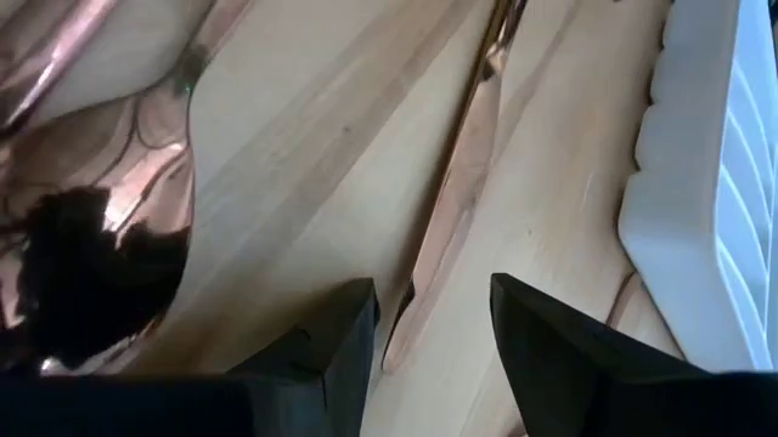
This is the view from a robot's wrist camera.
> Give the depth of the copper knife seen at (x=452, y=206) relative to the camera. Round it.
0.13 m.
> Is the copper knife seen at (x=452, y=206) on the gripper's line, within 0.04 m?
Yes.
